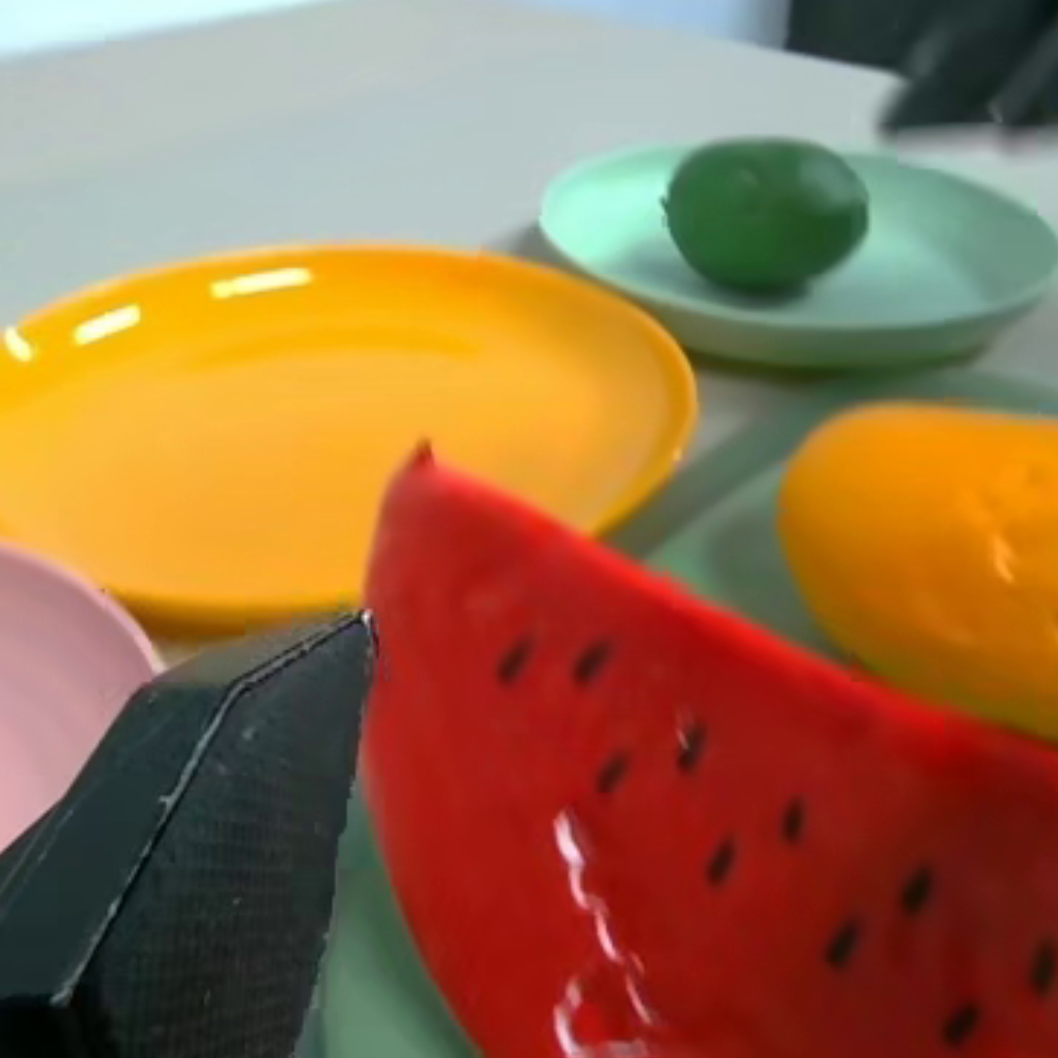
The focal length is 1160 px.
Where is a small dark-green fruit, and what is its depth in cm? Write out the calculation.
Position in the image: (767, 211)
Opposite edges: (665, 220), (870, 220)
Span in the image = 870 − 665 = 205 px
True span ≈ 7.0 cm
Depth = focal length × true span / span in the image = 1160 × 7.0 / 205 = 39.6 cm
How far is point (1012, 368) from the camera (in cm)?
37.8
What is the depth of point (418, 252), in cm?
39.0
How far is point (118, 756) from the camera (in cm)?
6.9
